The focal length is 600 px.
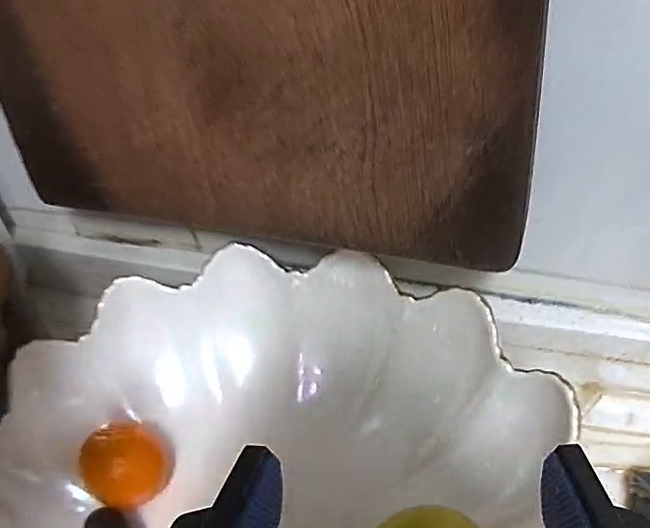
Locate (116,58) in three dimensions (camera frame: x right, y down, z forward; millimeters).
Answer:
(-91, -87, 233)

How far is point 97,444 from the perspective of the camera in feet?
0.857

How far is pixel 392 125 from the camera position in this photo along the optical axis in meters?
0.207

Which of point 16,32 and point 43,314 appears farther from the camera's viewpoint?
point 43,314

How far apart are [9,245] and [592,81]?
1.284 ft

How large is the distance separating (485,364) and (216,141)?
150mm

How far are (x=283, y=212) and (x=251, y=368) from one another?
0.094 metres

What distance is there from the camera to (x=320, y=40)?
0.196 meters

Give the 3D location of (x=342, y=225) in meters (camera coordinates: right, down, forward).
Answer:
(0.007, -0.016, 0.249)

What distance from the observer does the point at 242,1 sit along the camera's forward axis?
197mm

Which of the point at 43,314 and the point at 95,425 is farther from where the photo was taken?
the point at 43,314

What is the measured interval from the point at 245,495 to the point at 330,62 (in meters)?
0.151

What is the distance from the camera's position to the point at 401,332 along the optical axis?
283 millimetres

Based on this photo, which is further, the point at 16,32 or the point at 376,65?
the point at 16,32

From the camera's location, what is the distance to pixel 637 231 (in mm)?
237

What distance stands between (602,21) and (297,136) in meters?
0.122

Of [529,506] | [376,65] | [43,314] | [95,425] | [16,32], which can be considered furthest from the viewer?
[43,314]

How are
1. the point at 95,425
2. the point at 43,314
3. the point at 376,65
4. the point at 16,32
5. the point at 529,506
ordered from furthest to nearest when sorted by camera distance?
the point at 43,314 > the point at 95,425 > the point at 16,32 > the point at 529,506 > the point at 376,65

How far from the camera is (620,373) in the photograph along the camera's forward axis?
278mm

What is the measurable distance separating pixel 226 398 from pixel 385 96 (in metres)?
0.179

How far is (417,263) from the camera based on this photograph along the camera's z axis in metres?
0.294

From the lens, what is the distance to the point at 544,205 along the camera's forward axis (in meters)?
0.247

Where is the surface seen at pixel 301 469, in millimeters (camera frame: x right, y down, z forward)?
(-13, 99, 278)
